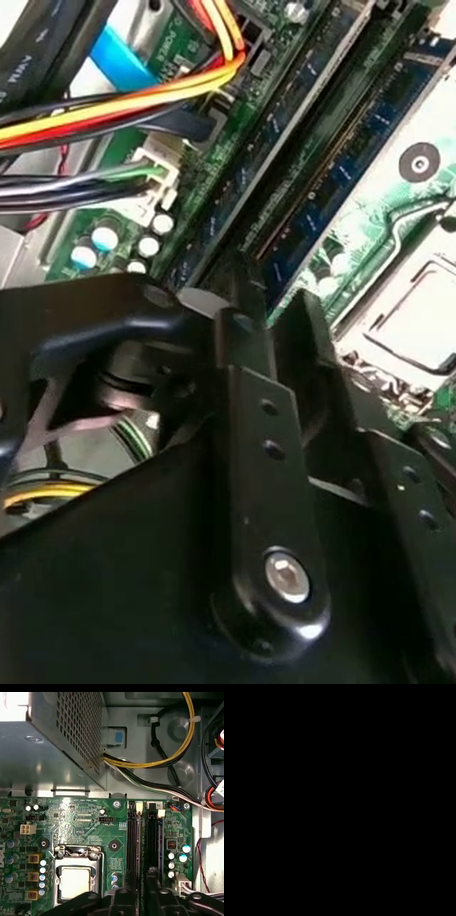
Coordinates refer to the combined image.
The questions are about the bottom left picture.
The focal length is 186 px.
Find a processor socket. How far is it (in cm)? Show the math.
Position in the image: (75, 878)
Edges: (54, 875), (102, 876)
Span in pixels = √((102 - 54)² + (876 - 875)²) = 48 px
Actual span ≈ 4.9 cm
Depth = focal length · actual span / span in pixels = 186 · 4.9 / 48 = 19.0 cm
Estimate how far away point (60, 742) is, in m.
0.081
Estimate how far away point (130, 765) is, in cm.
17.6
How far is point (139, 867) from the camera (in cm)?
16.4
